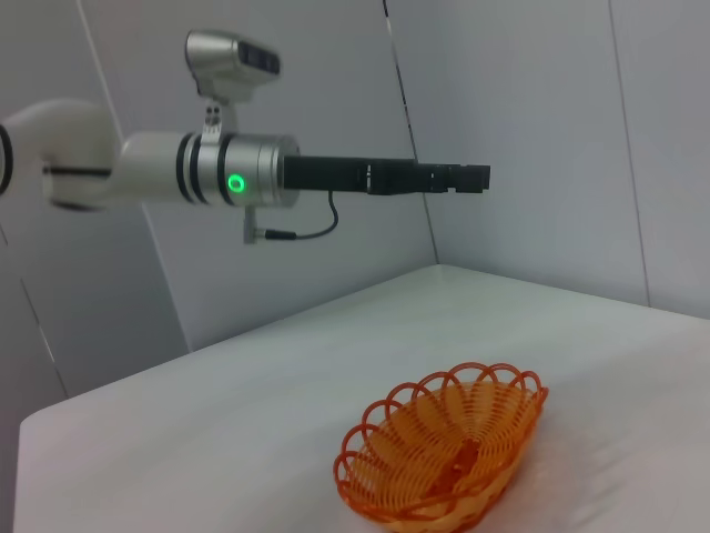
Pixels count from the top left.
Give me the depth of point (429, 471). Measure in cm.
45.3 cm.
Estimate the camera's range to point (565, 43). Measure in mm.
673 mm.
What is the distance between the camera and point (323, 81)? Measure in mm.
923 mm.
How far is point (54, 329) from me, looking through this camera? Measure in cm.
117.9 cm.
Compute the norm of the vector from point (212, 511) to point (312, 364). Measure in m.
0.256 m.
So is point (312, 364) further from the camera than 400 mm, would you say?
Yes.
